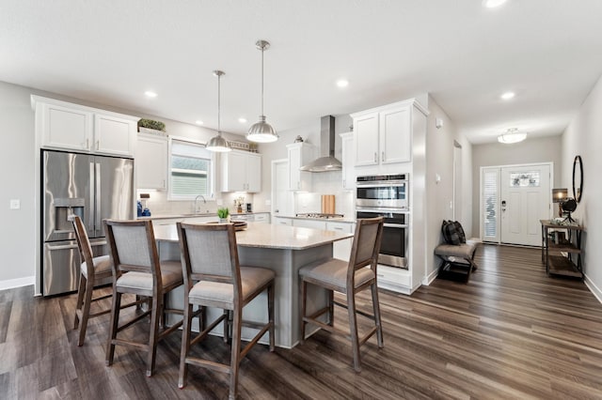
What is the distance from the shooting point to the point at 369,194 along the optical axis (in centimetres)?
379

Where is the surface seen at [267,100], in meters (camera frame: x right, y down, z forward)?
(-0.52, -1.56, 4.28)

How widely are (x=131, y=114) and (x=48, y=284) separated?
292cm

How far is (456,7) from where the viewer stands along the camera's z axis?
215 centimetres

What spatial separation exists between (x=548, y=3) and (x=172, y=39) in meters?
3.19

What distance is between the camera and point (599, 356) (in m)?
2.13

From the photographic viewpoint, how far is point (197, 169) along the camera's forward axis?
5.74 meters

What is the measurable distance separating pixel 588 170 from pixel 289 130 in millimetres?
5031

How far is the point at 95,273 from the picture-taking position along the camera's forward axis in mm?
2254

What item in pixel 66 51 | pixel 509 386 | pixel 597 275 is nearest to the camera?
pixel 509 386

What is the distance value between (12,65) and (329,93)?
3.81 metres

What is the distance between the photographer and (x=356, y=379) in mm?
1827

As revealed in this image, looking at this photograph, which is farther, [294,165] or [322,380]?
[294,165]

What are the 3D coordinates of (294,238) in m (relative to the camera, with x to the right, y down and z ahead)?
(-0.05, 0.32, 2.28)

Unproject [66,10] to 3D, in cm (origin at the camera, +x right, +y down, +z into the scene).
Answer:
(-192, -155, 223)

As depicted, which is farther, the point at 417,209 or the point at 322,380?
the point at 417,209

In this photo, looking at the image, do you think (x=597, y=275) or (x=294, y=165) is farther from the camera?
(x=294, y=165)

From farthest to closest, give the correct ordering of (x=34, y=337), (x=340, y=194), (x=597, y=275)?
1. (x=340, y=194)
2. (x=597, y=275)
3. (x=34, y=337)

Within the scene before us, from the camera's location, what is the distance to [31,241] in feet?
12.4

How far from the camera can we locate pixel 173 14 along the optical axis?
227 centimetres

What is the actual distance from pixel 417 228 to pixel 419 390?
7.12ft

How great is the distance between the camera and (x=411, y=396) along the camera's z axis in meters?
1.68

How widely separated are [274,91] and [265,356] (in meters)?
3.31
